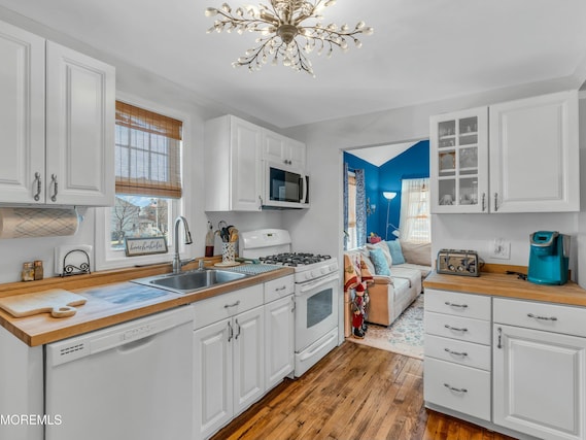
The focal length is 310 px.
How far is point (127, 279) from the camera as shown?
200cm

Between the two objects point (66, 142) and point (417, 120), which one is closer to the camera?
point (66, 142)

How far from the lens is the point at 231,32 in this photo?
1.76 metres

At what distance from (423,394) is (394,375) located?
41 cm

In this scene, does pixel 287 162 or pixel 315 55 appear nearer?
pixel 315 55

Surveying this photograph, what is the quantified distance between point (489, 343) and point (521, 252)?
0.85 metres

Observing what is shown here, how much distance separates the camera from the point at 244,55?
201 centimetres

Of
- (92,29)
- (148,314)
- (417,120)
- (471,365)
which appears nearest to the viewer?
(148,314)

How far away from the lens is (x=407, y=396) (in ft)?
7.80

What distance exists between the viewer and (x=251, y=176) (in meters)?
2.71

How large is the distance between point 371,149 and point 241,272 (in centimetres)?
388

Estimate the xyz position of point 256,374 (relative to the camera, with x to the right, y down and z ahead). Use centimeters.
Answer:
(-26, 110, 219)

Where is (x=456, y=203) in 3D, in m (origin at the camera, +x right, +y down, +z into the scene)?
(1.26, -0.13, 2.39)

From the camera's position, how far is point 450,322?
211 centimetres

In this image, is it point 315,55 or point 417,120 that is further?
point 417,120

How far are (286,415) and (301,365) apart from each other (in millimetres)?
529

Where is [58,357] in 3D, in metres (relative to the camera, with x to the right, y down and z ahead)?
(-0.86, 0.50, 1.12)

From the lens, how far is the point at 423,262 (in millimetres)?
5781

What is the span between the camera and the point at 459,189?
7.82 feet

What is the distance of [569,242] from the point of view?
2.17m

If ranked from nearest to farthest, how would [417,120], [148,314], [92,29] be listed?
1. [148,314]
2. [92,29]
3. [417,120]

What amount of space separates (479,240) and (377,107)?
150 cm

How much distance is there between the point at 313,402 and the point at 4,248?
2152mm
